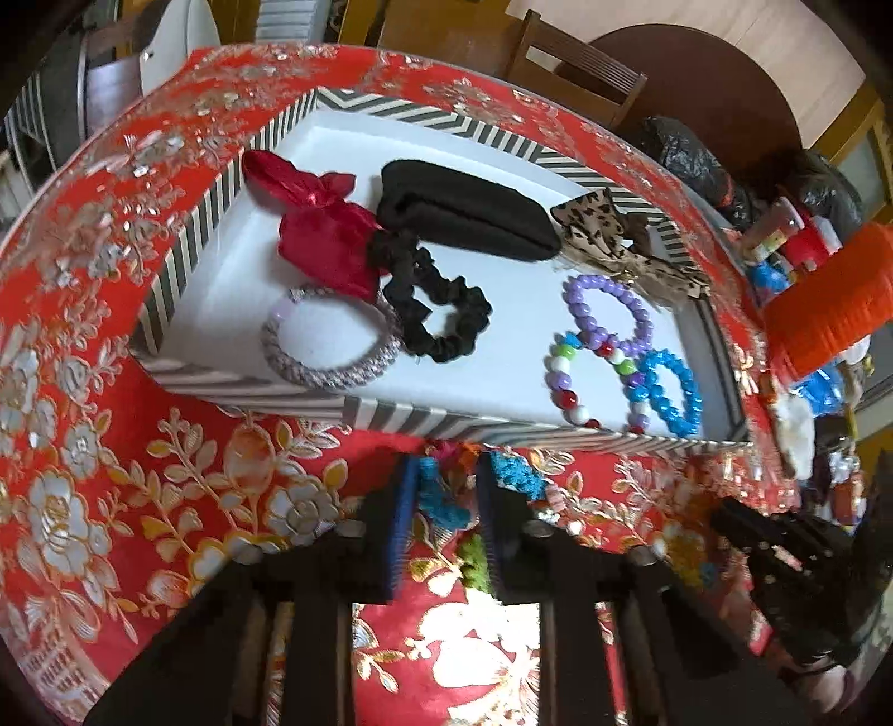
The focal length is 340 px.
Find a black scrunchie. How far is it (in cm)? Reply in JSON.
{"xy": [398, 253], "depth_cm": 12.4}
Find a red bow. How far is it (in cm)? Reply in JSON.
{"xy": [323, 230], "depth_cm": 11.9}
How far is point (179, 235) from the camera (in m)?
0.093
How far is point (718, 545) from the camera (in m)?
0.165
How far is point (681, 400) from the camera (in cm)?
20.0
